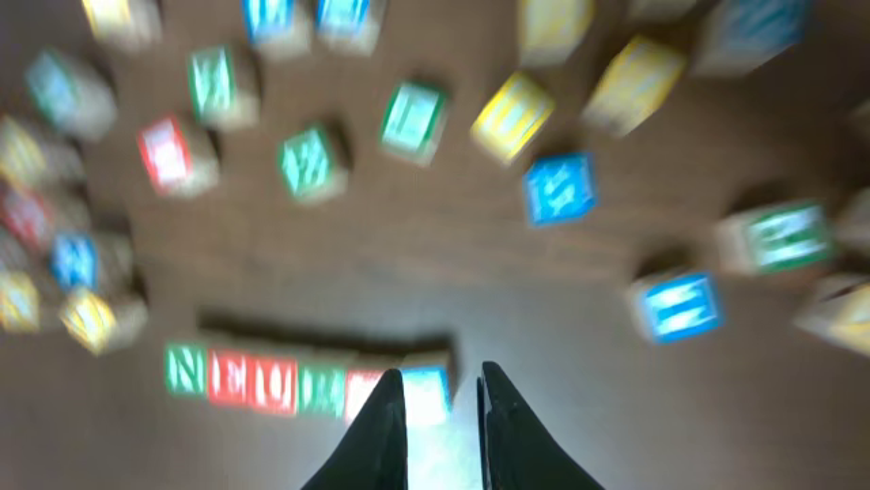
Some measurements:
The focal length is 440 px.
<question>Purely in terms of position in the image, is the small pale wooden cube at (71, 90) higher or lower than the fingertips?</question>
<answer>Higher.</answer>
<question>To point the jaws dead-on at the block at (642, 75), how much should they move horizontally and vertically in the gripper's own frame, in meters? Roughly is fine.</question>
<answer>0.11 to the right; 0.06 up</answer>
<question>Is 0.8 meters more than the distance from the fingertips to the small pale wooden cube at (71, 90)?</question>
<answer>Yes.</answer>
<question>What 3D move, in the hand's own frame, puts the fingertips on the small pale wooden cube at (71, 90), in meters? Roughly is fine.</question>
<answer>0.24 to the left; 0.04 up; 0.23 forward</answer>
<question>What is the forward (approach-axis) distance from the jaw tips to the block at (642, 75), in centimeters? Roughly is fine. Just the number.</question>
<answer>18</answer>
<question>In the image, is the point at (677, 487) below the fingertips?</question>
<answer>Yes.</answer>
